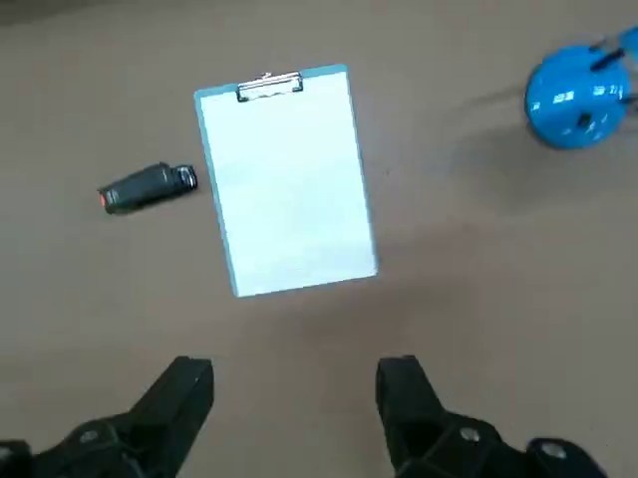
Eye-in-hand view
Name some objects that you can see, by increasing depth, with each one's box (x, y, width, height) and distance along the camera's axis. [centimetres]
- blue desk lamp: [524, 26, 114, 122], 52.1 cm
- blue clipboard: [194, 65, 183, 232], 55.9 cm

